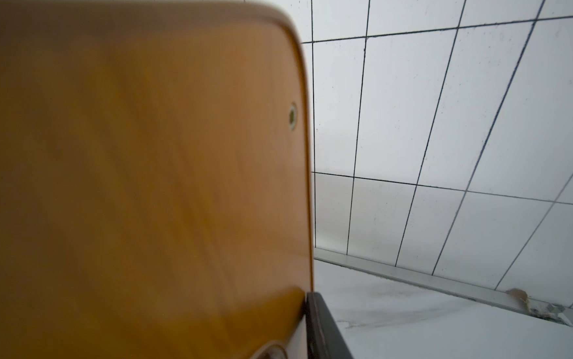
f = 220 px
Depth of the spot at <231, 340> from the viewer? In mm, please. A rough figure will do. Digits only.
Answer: 63
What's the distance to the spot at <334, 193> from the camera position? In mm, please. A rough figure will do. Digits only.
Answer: 336
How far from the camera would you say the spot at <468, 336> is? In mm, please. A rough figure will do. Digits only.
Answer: 262
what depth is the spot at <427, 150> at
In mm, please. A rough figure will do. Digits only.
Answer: 259
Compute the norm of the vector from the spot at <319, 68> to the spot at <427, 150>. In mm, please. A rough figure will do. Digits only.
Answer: 155
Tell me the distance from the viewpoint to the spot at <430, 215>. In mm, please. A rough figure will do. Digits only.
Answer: 298
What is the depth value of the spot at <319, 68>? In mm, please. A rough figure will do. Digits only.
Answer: 256
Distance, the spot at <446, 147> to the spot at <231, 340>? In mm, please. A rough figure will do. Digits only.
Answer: 282
